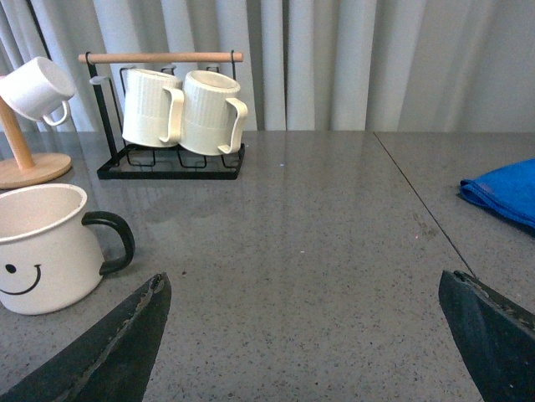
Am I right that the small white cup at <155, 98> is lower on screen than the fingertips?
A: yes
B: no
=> B
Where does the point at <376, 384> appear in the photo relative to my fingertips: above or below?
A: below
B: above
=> A
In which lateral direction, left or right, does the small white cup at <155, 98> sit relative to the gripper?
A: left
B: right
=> A
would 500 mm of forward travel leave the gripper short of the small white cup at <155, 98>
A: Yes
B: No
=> B
